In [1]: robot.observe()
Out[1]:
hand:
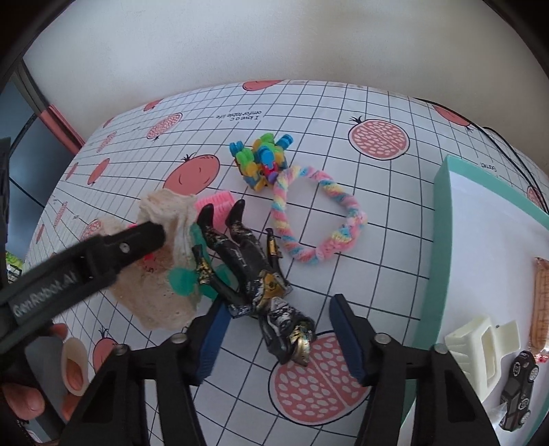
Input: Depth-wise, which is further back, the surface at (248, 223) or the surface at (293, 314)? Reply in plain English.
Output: Of the surface at (248, 223) and the surface at (293, 314), the more distant from the viewpoint is the surface at (248, 223).
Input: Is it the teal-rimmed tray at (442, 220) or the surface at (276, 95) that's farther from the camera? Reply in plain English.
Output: Measured from the camera, the farther of the teal-rimmed tray at (442, 220) and the surface at (276, 95) is the surface at (276, 95).
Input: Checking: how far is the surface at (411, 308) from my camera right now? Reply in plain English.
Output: Seen from the camera, the surface at (411, 308) lies at a depth of 0.114 meters.
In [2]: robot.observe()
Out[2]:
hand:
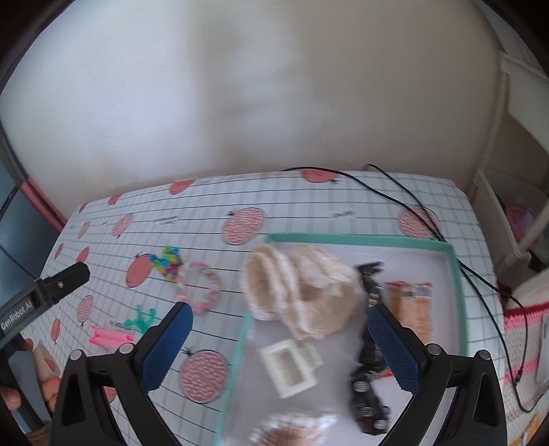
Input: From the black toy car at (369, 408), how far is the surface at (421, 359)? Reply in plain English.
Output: Going straight from the black toy car at (369, 408) to the surface at (421, 359) covers 0.121 meters.
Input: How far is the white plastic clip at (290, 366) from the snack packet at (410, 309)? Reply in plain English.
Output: Taking depth into account, the white plastic clip at (290, 366) and the snack packet at (410, 309) are 0.126 meters apart.
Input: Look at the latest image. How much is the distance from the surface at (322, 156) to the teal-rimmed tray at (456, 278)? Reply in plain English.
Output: The distance separating the surface at (322, 156) and the teal-rimmed tray at (456, 278) is roughly 0.329 meters.
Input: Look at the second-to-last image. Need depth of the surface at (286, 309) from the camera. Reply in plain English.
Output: The surface at (286, 309) lies at roughly 0.104 meters from the camera.
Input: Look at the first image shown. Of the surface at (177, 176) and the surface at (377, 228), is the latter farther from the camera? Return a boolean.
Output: false
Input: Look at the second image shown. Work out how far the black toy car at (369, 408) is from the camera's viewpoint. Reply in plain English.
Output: The range from the camera to the black toy car at (369, 408) is 0.123 meters.
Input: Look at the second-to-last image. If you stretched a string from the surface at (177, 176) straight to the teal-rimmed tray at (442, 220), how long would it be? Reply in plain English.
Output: The estimated distance from the teal-rimmed tray at (442, 220) to the surface at (177, 176) is 0.252 meters.
